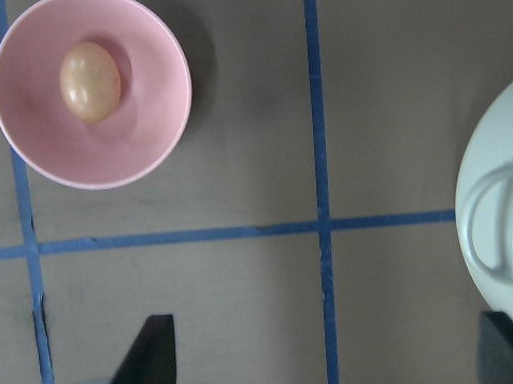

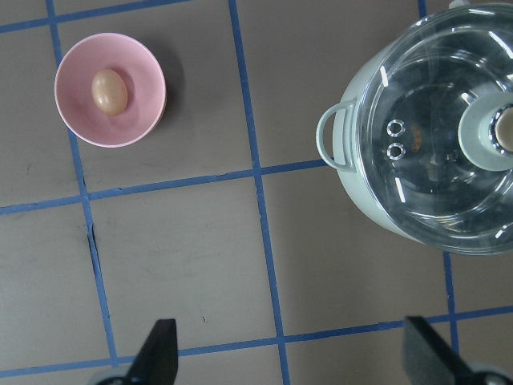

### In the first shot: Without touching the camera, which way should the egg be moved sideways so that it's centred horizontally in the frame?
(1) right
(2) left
(1) right

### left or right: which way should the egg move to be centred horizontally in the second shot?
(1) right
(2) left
(1) right

